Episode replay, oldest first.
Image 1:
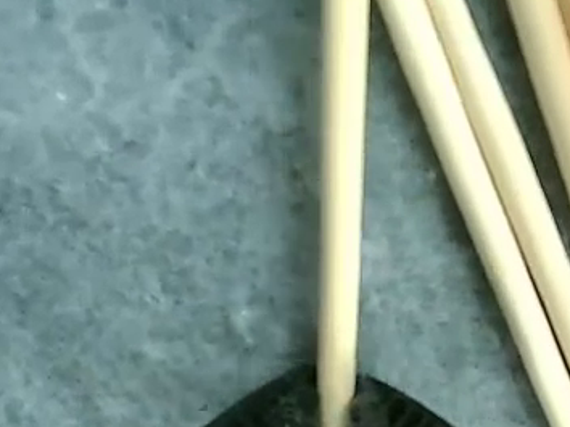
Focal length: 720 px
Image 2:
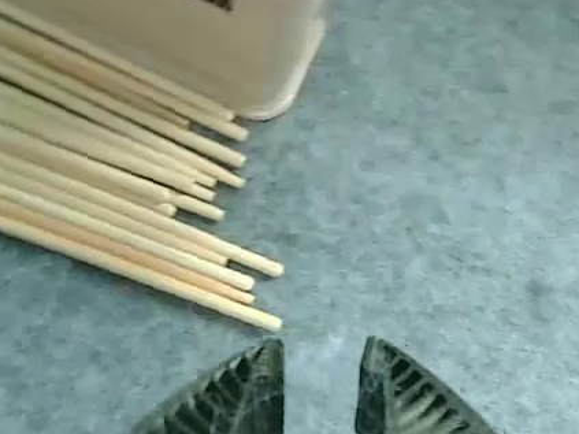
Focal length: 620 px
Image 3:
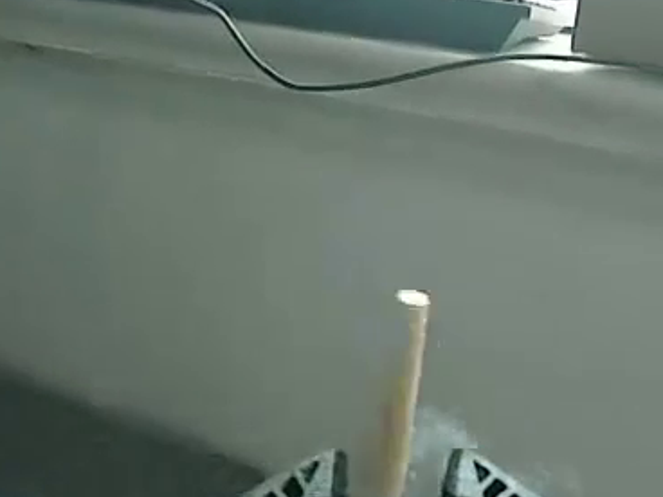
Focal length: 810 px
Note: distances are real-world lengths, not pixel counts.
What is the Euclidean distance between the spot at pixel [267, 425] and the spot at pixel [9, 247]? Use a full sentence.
Measured point to point, the spot at pixel [267, 425] and the spot at pixel [9, 247] are 8.7in apart.
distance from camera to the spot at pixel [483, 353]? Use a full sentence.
The distance between the lens and the spot at pixel [483, 353] is 16.1in.
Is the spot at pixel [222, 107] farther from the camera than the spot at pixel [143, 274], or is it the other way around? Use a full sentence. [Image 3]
Between the spot at pixel [143, 274] and the spot at pixel [222, 107], the one that lies farther from the camera is the spot at pixel [143, 274].
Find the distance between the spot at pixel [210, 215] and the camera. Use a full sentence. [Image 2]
Relative to the camera, the spot at pixel [210, 215] sits at a depth of 9.5in.
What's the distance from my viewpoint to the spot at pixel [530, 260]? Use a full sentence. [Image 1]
The spot at pixel [530, 260] has a depth from the camera of 4.0in.
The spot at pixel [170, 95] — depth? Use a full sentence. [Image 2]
The z-distance from the camera to the spot at pixel [170, 95] is 10.0in.
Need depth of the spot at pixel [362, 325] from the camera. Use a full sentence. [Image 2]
Measured from the camera, the spot at pixel [362, 325] is 9.5in away.
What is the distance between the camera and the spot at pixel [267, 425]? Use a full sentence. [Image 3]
Seen from the camera, the spot at pixel [267, 425] lies at a depth of 19.7in.
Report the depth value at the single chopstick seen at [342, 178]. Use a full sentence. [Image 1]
Seen from the camera, the single chopstick seen at [342, 178] lies at a depth of 4.0in.
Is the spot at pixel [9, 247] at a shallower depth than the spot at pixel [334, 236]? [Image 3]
no
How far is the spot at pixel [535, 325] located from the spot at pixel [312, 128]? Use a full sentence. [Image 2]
The estimated distance from the spot at pixel [312, 128] to the spot at pixel [535, 325] is 5.0in.
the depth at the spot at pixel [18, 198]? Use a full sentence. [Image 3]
The spot at pixel [18, 198] appears at a camera distance of 21.8in.
